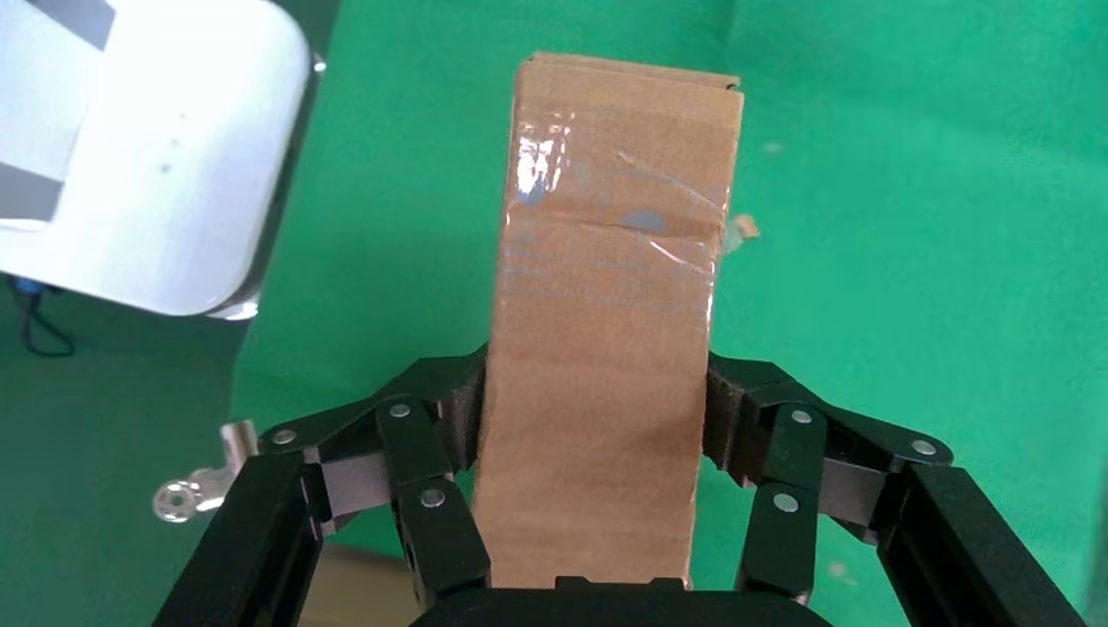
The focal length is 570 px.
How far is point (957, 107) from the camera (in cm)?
36.9
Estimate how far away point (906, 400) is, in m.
0.358
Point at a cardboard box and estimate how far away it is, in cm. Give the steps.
Pixel: (589, 453)
Opposite edges: (494, 316), (707, 339)
Apparent span = √((707 - 494)² + (339 - 316)²) = 214 px
Actual span ≈ 4.9 cm
Depth = focal length × actual span / apparent span = 570 × 4.9 / 214 = 13.1 cm
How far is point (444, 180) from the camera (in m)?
0.373
